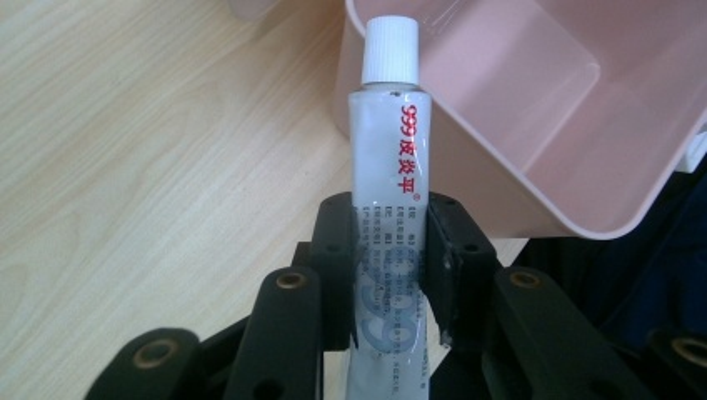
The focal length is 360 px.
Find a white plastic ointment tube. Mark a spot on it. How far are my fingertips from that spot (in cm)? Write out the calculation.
Where the fingertips would meet: pixel (384, 224), depth ≈ 11.4 cm
White plastic ointment tube: pixel (389, 167), depth ≈ 9.2 cm
Forward = object depth - fingertip depth = 9.2 - 11.4 = -2.2 cm
Right of the fingertips ≈ -0.1 cm
Down from the fingertips ≈ -1.6 cm
Distance = √(forward² + right² + down²) = √((-2.2)² + (-0.1)² + (-1.6)²) = 2.7 cm
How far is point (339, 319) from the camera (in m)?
0.077
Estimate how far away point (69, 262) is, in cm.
22.8
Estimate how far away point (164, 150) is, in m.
0.246
